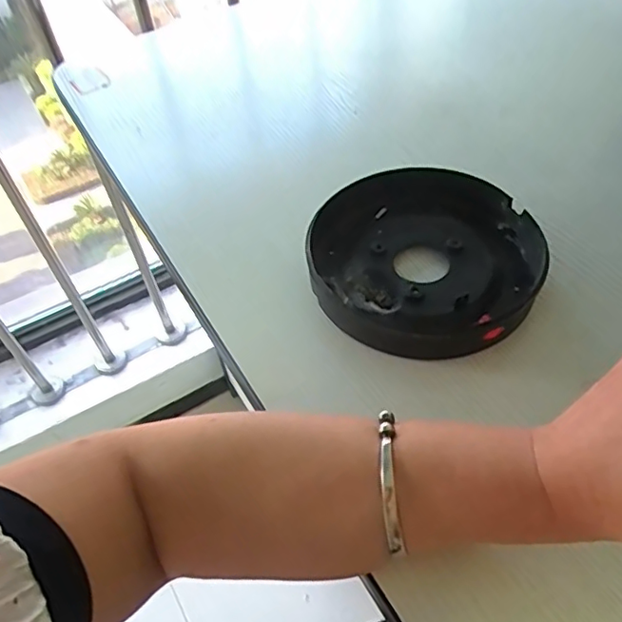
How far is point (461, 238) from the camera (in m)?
0.37
